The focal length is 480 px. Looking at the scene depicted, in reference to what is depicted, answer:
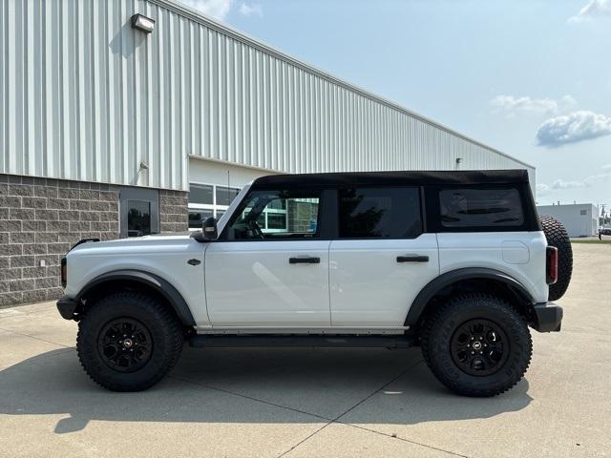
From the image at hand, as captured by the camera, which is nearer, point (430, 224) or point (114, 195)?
point (430, 224)

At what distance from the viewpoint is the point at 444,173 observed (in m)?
4.26

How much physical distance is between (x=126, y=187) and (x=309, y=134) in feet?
21.1

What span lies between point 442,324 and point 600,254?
71.8ft

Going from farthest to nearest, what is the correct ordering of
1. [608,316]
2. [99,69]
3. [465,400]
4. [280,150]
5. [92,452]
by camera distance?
[280,150] → [99,69] → [608,316] → [465,400] → [92,452]

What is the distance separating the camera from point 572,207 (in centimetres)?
7462

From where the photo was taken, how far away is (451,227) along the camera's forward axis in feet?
13.7

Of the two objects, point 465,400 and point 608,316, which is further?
point 608,316

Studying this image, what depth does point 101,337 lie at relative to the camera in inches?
166

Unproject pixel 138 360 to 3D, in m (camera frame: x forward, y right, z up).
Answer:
(4.23, -1.47, -1.16)

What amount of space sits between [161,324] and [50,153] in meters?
5.87

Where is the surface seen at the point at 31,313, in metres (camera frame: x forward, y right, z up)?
(7.70, -4.41, -1.36)

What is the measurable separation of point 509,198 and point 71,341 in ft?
17.7

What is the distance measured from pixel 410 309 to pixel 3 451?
10.3ft

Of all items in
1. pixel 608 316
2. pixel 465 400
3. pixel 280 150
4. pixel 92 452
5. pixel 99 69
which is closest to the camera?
pixel 92 452

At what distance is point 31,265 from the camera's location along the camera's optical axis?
8398 millimetres

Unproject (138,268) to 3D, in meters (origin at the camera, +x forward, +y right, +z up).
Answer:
(4.28, -1.49, -0.35)

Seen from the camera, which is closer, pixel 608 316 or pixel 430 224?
pixel 430 224

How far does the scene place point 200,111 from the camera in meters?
11.2

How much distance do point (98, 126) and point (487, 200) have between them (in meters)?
7.69

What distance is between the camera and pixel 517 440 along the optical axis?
3266 mm

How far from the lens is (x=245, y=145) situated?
1227cm

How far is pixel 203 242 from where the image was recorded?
14.1ft
